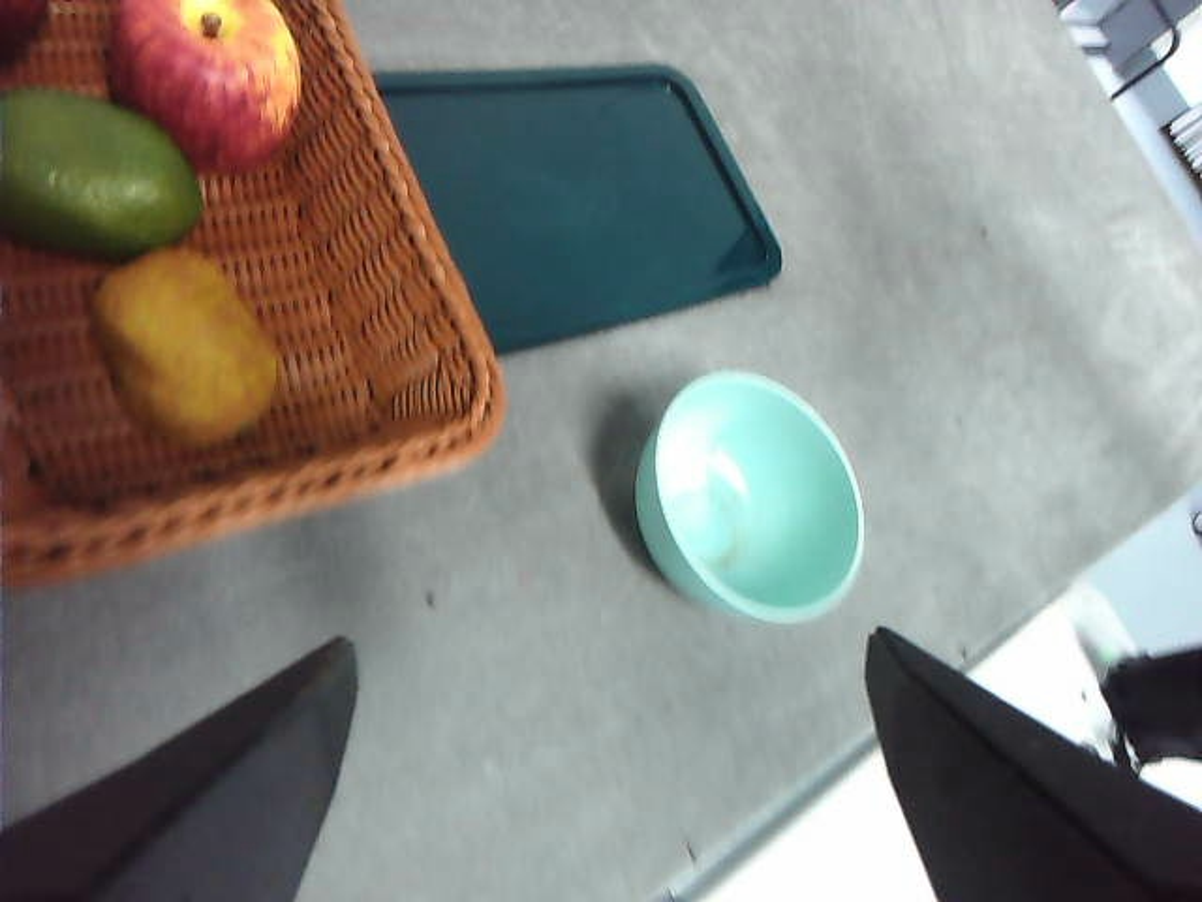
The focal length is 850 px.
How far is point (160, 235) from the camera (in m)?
0.323
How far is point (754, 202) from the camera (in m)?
0.556
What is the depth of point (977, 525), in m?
0.555
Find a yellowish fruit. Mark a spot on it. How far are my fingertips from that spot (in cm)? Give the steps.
Where the fingertips would meet: at (622, 656), depth ~ 12.3 cm
Yellowish fruit: at (186, 348), depth ~ 29.6 cm
Forward = object depth - fingertip depth = 29.6 - 12.3 = 17.3 cm
Right of the fingertips ~ -14.9 cm
Down from the fingertips ~ -6.5 cm
Total distance = sqrt(forward**2 + right**2 + down**2) = sqrt(17.3**2 + (-14.9)**2 + (-6.5)**2) = 23.7 cm
